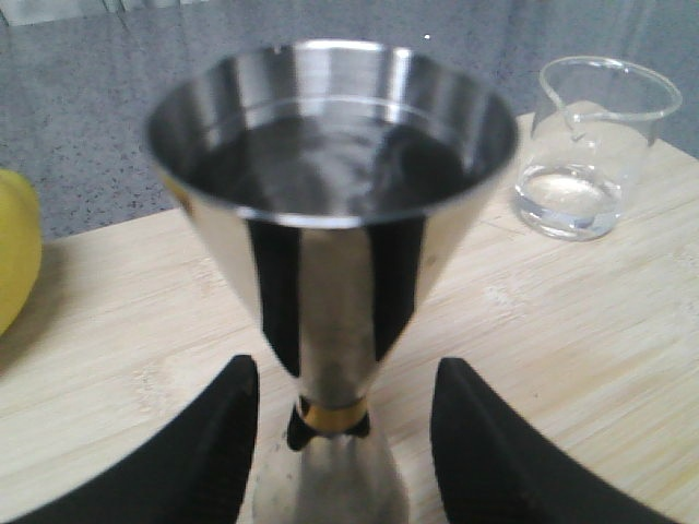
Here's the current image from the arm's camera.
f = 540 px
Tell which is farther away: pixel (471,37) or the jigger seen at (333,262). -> pixel (471,37)
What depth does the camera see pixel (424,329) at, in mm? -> around 189 millimeters
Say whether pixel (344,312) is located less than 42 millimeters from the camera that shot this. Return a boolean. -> false
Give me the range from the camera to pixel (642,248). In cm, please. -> around 22.2 centimeters
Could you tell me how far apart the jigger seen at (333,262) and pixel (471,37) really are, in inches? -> around 17.0 inches
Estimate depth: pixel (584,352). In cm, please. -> around 18.2 centimeters
